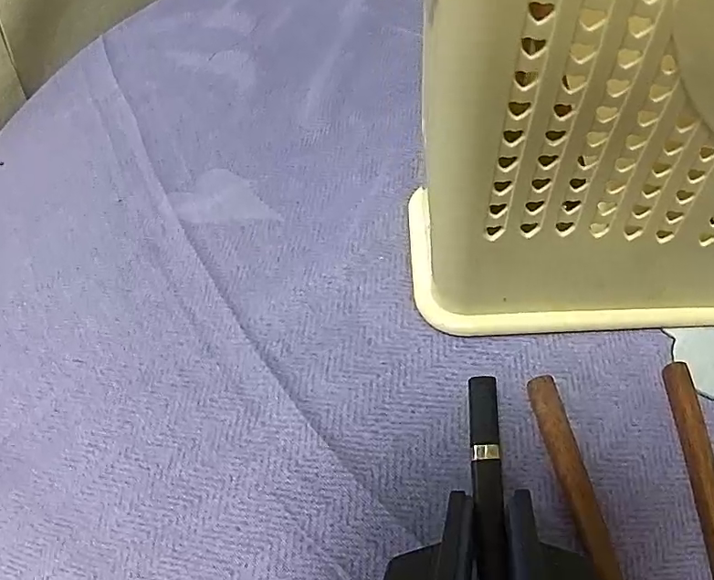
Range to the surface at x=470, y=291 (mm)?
Somewhere near 145 millimeters.
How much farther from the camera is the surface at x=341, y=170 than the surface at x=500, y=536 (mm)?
Looks like 93 millimeters.
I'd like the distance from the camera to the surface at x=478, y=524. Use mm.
Roughly 112 millimeters from the viewpoint.
